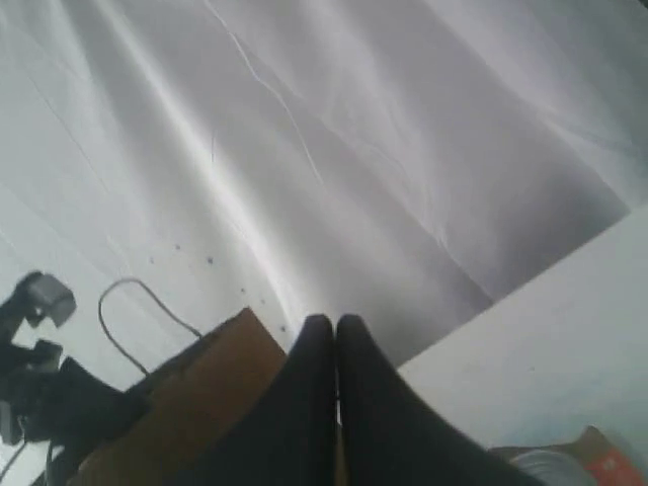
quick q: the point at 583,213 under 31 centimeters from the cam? No
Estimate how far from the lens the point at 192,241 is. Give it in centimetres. 90
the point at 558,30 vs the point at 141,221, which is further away point at 141,221
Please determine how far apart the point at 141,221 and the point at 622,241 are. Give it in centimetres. 77
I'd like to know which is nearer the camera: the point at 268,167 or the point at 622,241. point at 622,241
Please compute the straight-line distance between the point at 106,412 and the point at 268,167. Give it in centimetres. 57
